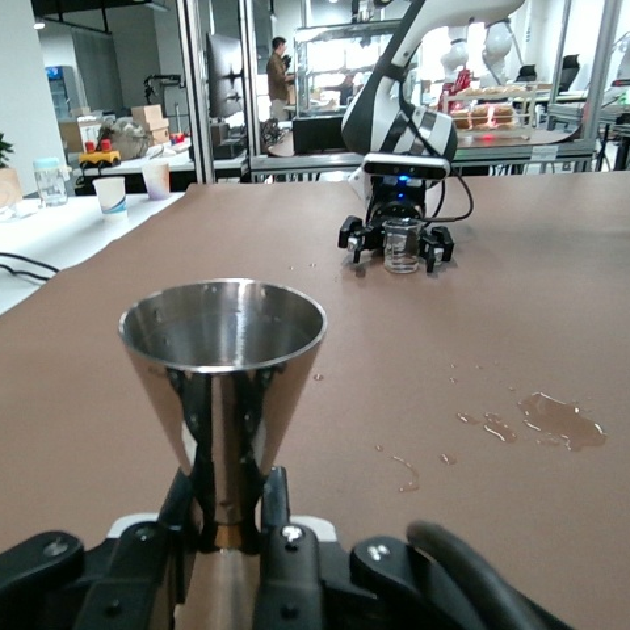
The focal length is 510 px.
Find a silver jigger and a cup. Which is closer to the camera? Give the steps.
Silver jigger: at (222, 353), depth ≈ 13.3 cm
Cup: at (403, 230), depth ≈ 63.8 cm
Depths: 13.3 < 63.8
Closer to the camera: silver jigger
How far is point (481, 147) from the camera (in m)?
1.780
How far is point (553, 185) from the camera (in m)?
1.090
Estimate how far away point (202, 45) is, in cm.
123.4
